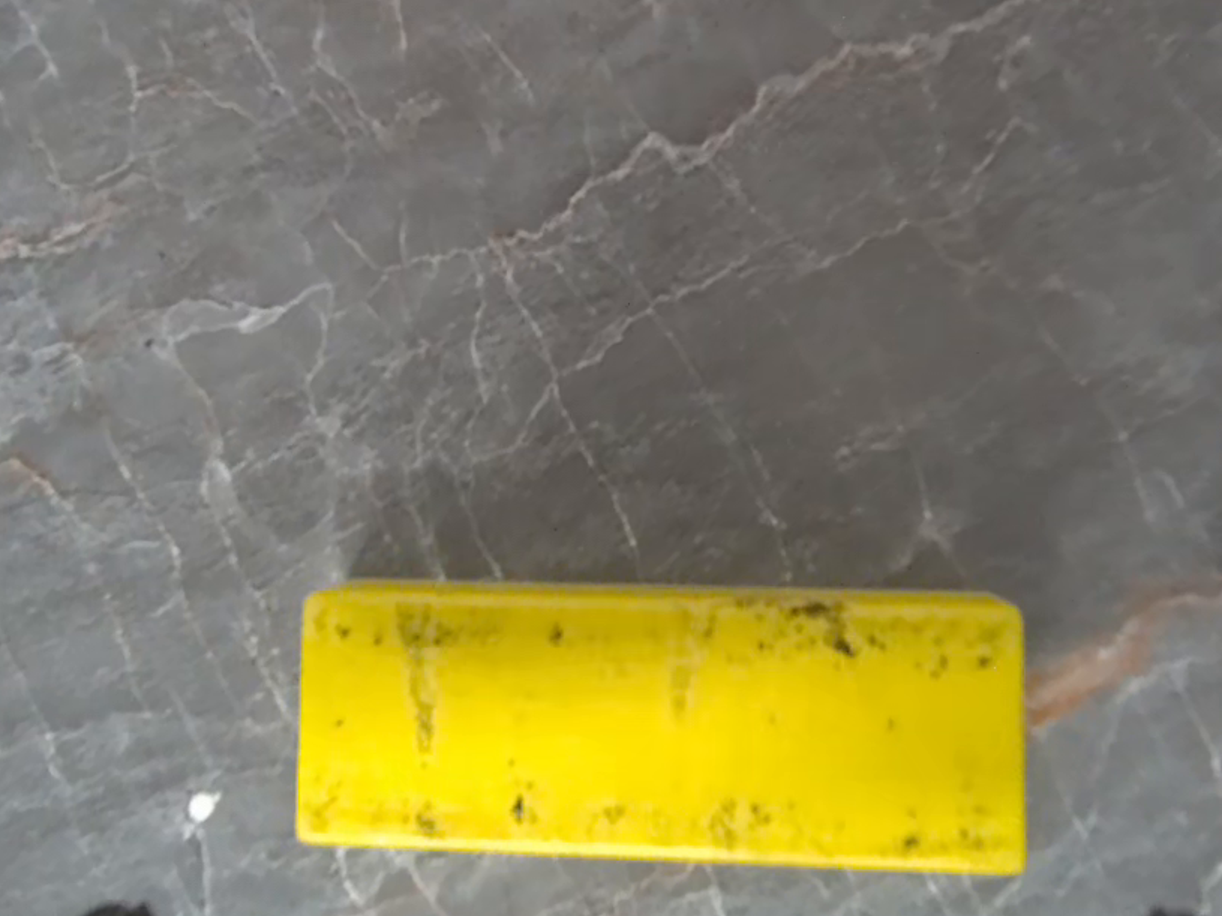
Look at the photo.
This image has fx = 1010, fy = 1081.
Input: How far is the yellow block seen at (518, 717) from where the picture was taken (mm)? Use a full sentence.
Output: The estimated depth of the yellow block seen at (518, 717) from the camera is 126 mm.
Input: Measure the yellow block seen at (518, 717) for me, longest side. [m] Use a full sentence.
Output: At full length, the yellow block seen at (518, 717) measures close to 0.09 m.
